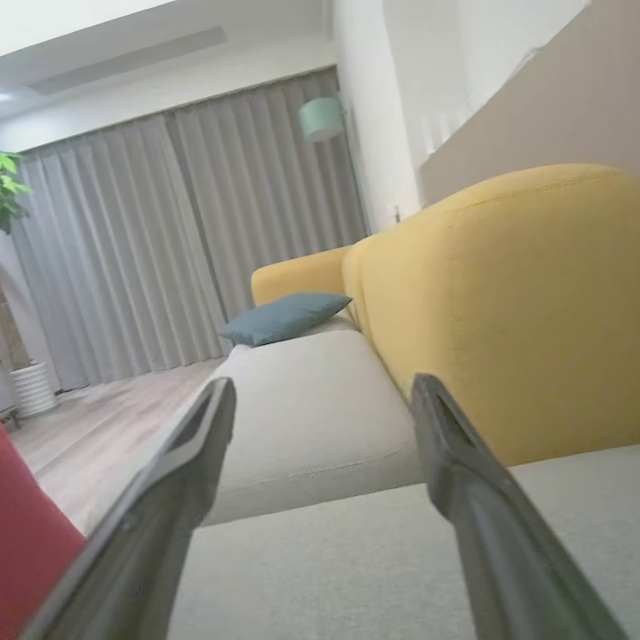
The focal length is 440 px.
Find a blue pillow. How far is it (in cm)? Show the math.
Position in the image: (287, 316)
Edge pixels: (229, 339), (346, 296)
Size in pixels = sqrt((346 - 229)^2 + (339 - 296)^2) = 125 px
True size ≈ 52.4 cm
Distance = focal length * true size / size in pixels = 440 * 52.4 / 125 = 184.4 cm
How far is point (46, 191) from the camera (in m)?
3.633
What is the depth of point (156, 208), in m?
3.647
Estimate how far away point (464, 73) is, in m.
1.672
